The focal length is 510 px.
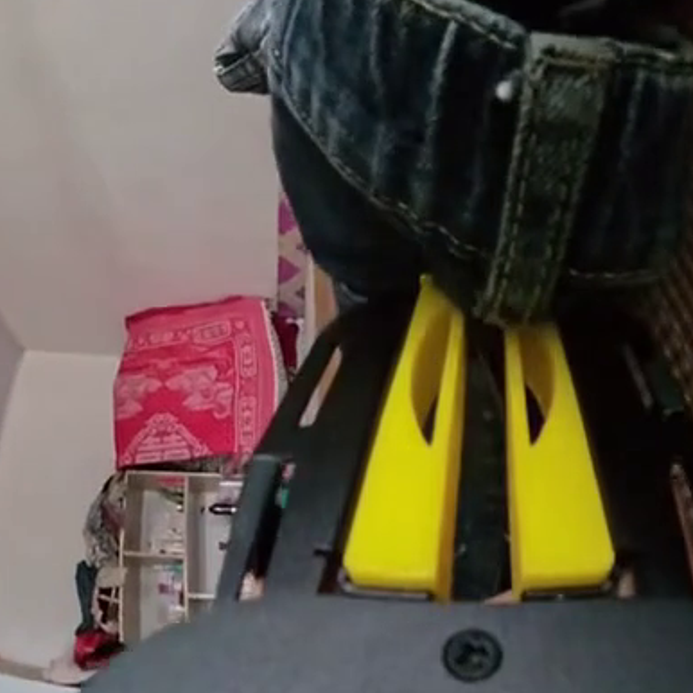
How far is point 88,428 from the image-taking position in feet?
12.85

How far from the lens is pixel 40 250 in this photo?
323.3 centimetres

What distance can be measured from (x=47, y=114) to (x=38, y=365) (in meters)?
2.45

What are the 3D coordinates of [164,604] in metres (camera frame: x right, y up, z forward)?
(-1.324, -1.761, 3.313)

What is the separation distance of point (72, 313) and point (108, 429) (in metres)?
0.91

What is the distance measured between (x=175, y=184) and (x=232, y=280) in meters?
0.90

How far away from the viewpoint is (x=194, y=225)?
3.14 m

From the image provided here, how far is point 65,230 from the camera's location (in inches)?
122.12

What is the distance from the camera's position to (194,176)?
2812mm

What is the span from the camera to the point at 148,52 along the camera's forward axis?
2151 millimetres

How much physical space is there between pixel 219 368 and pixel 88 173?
1.54 metres

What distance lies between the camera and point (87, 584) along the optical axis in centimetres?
322.3

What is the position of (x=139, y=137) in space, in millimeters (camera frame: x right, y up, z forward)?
(-1168, 1055, 2557)

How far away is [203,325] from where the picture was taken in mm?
3753

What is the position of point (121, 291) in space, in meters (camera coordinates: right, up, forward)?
(-1.650, 0.343, 3.619)

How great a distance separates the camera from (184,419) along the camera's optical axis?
3.52 metres
